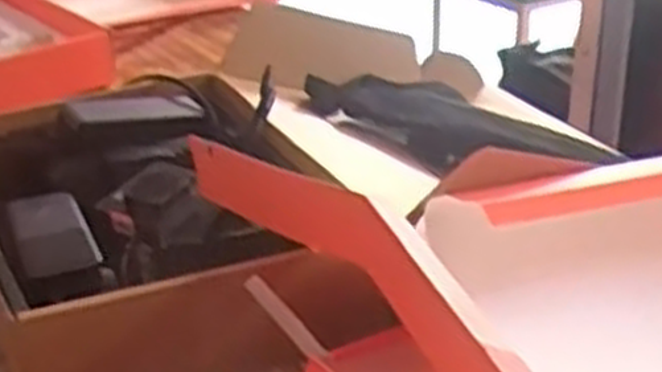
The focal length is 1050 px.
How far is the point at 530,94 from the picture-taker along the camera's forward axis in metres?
1.704

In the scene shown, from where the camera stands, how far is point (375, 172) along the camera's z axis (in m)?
0.897

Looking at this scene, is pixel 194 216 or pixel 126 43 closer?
pixel 194 216

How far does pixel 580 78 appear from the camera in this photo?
4.872 feet

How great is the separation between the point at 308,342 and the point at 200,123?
11.84 inches

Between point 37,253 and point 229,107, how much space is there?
0.826 ft

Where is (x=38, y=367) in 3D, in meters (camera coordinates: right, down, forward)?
(-0.183, 0.114, 0.658)

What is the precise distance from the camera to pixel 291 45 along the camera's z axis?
40.85 inches

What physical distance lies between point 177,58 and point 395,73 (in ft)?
1.444

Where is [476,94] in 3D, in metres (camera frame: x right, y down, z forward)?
(0.158, -0.099, 1.146)

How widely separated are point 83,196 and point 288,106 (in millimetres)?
212

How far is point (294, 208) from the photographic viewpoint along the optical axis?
0.760 meters

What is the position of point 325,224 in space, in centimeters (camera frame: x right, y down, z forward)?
(-0.4, 2.7, 75.3)

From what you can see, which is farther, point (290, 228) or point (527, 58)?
point (527, 58)

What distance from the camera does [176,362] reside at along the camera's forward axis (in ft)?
2.280

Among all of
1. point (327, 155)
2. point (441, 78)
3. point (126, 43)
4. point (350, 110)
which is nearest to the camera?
point (327, 155)

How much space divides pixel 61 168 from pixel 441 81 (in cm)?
44.2

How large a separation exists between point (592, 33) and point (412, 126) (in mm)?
604

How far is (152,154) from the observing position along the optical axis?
2.963ft

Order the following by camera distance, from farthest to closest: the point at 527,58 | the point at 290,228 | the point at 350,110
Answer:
the point at 527,58 → the point at 350,110 → the point at 290,228

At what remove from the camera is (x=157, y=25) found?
4.843 feet

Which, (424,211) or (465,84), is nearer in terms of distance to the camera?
(424,211)

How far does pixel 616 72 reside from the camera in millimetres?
1487
